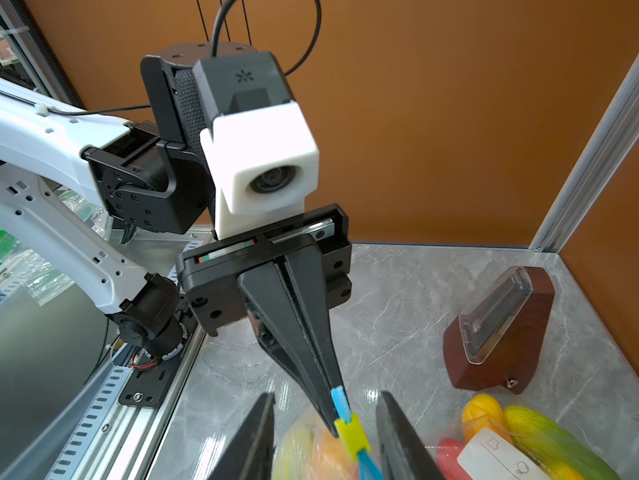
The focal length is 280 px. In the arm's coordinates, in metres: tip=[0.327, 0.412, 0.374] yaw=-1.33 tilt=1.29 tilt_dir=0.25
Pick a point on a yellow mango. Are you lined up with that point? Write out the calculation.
Yellow mango: at (481, 413)
Spot straight below the gripper: (330, 441)
Error right in the picture ~ 0.190 m
Error up in the picture ~ 0.100 m
Picture right, in the arm's axes = (cos(yaw), sin(yaw)) = (cos(-1.33), sin(-1.33)) = (0.238, -0.971)
Picture up, in the arm's axes = (-sin(yaw), cos(yaw)) = (0.971, 0.238)
Move = error right * picture right + error up * picture up = 0.190 * (0.238, -0.971) + 0.100 * (0.971, 0.238) = (0.142, -0.161) m
Target = tip + move = (0.327, 0.412) + (0.142, -0.161) = (0.469, 0.251) m
Length of the move = sqrt(0.142**2 + (-0.161)**2) = 0.215 m
Lined up (within 0.02 m)? 0.215 >= 0.02, so no
